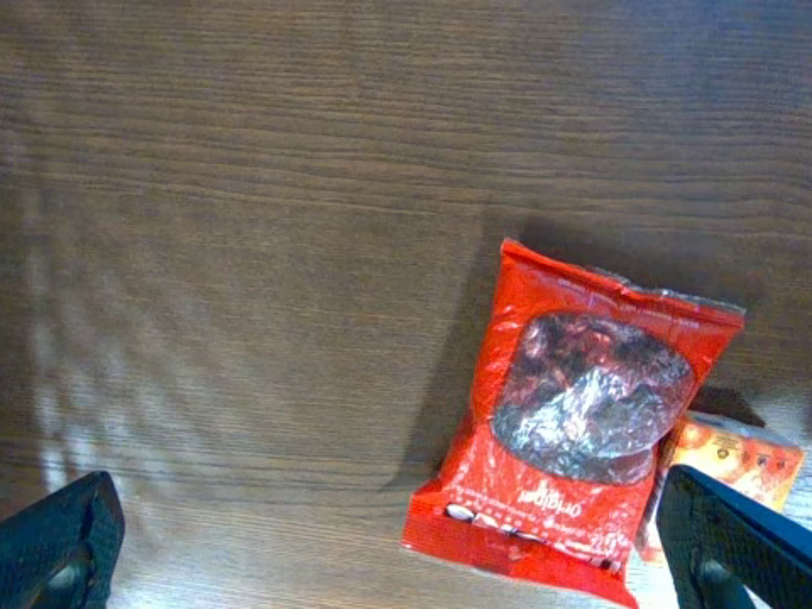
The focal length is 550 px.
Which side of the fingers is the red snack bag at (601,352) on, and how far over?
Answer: 93 millimetres right
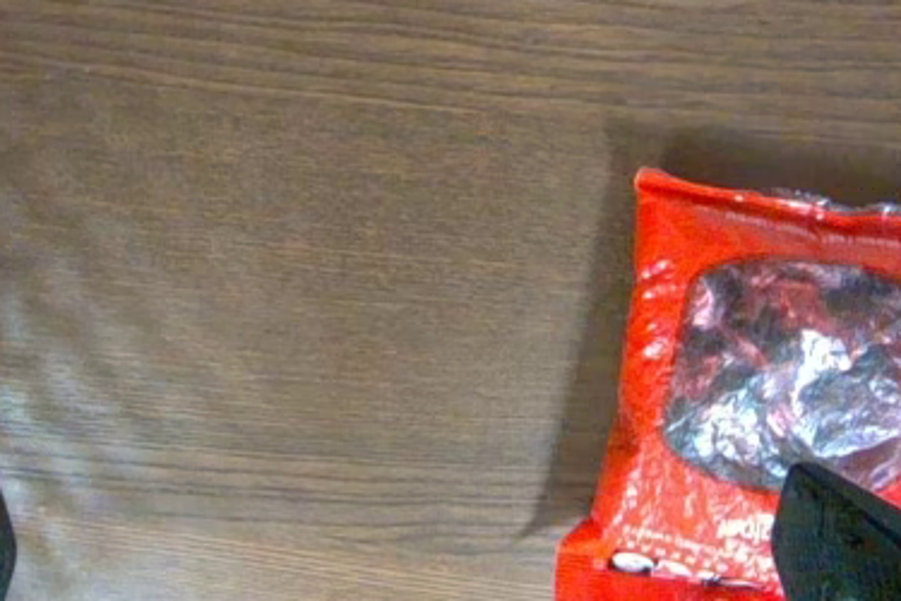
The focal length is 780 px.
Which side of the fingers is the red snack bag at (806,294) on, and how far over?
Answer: 127 millimetres right
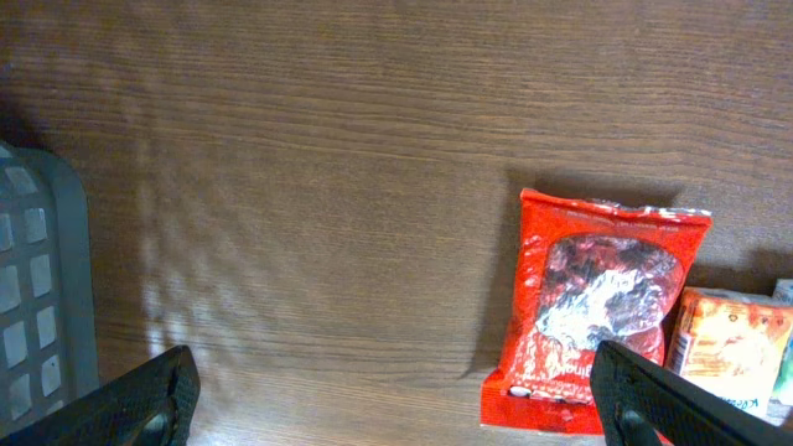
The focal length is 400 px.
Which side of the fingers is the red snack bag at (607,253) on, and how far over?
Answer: 128 millimetres right
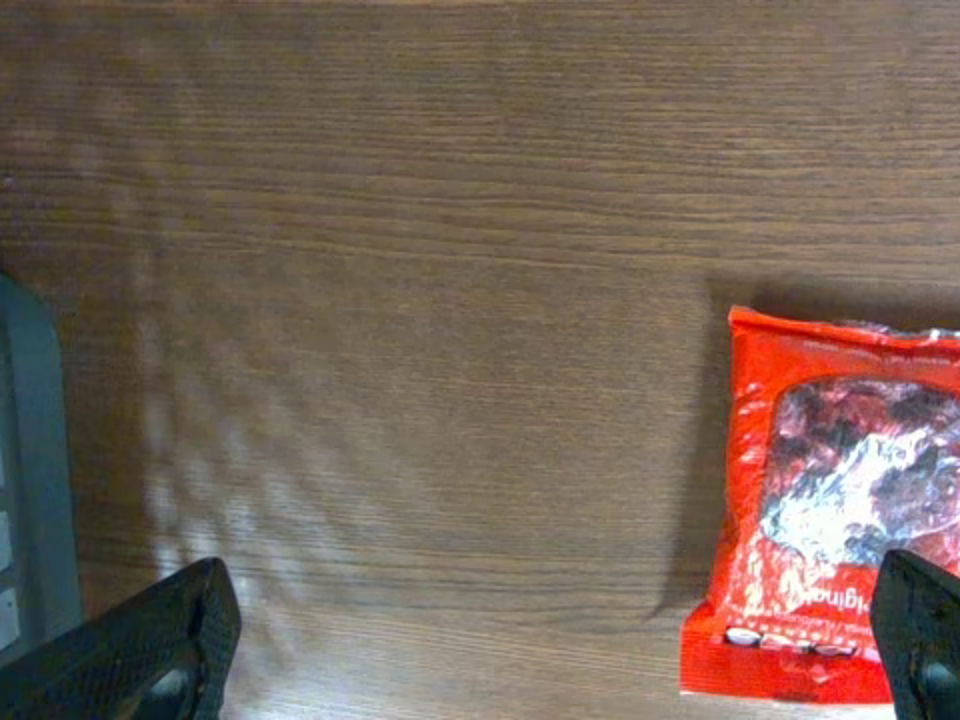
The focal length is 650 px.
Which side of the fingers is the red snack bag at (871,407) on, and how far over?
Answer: 117 millimetres right
